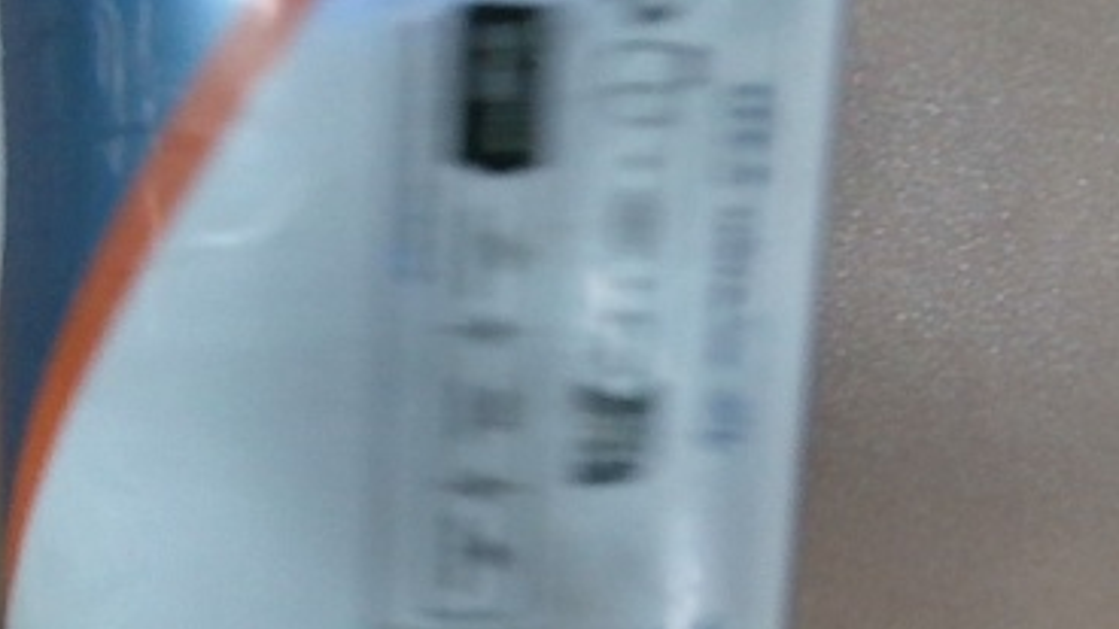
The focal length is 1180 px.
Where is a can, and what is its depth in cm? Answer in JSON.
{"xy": [427, 417], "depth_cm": 8.4}
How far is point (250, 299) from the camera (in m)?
0.08
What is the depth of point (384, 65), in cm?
7.9
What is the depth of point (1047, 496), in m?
0.16
